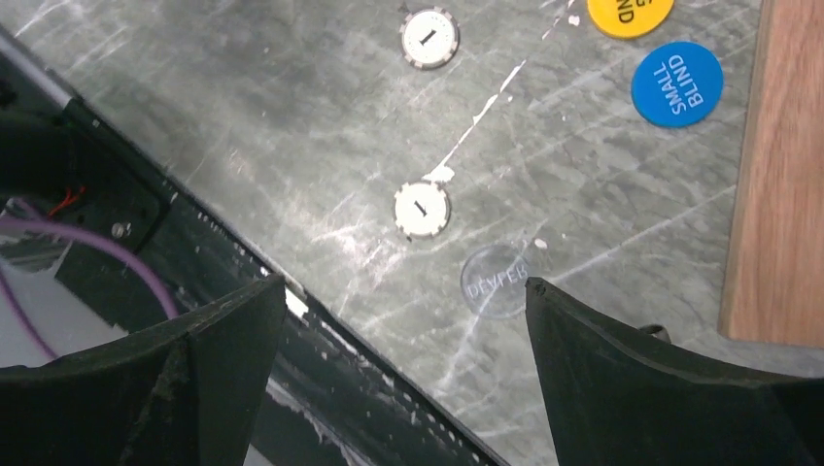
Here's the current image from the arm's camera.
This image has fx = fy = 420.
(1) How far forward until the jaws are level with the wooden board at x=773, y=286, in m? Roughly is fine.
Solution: It's 0.05 m.
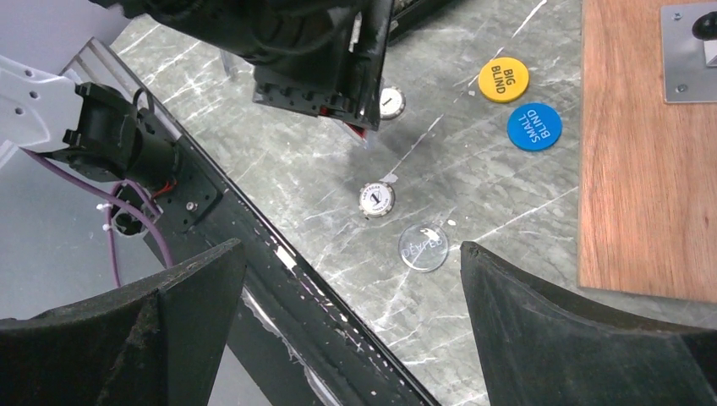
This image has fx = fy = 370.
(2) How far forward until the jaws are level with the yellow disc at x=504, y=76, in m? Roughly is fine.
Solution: It's 0.27 m.
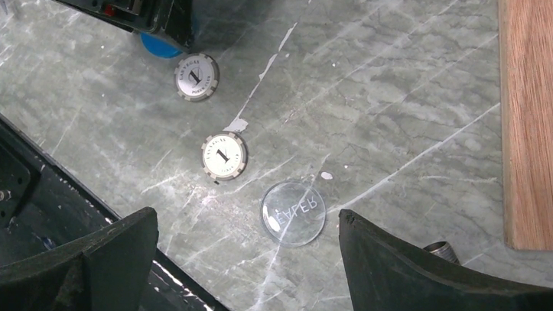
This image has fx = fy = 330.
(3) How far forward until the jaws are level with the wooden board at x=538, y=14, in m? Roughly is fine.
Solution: It's 0.12 m.
